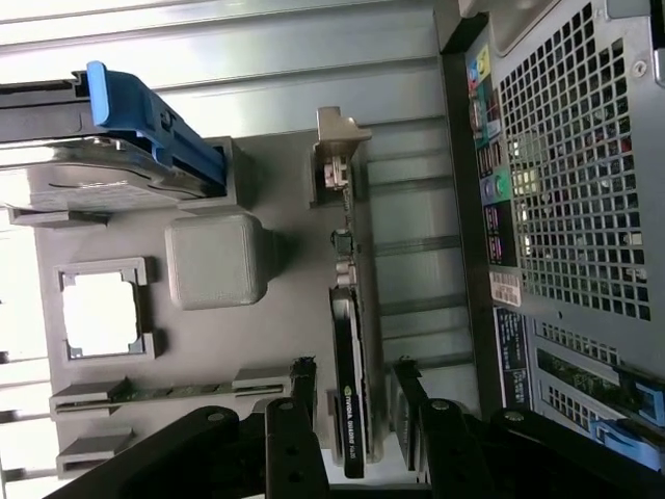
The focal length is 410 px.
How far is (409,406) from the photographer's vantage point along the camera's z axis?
112 mm

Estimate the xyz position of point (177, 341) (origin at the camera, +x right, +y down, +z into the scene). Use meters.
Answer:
(-0.101, 0.057, 0.267)

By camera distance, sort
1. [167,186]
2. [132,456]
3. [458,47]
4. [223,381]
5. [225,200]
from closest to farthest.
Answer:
1. [132,456]
2. [167,186]
3. [225,200]
4. [458,47]
5. [223,381]

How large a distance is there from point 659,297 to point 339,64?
217 mm

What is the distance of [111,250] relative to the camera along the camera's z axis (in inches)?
10.42

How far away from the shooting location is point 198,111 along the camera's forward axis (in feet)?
0.871

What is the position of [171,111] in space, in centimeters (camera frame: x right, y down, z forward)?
(-5.8, -5.2, 14.7)

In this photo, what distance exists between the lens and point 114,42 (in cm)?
26.5

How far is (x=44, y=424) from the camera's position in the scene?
0.273 m

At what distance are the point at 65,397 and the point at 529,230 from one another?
0.917 feet

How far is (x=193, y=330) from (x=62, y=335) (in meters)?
0.085

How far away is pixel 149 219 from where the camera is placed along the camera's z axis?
0.862ft

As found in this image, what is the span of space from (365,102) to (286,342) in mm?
164

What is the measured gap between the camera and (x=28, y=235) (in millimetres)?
270

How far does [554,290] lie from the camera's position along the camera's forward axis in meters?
0.186

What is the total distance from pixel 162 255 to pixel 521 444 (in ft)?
0.769

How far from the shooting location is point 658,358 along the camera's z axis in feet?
0.428

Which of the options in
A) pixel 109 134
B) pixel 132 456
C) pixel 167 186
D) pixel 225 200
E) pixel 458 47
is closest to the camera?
pixel 132 456

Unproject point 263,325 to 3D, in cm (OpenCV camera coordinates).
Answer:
(-4.4, 4.6, 26.7)

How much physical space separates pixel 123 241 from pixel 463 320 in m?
0.228

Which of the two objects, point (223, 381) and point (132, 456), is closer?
point (132, 456)

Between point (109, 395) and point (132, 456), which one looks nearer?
point (132, 456)

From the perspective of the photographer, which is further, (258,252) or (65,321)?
(65,321)
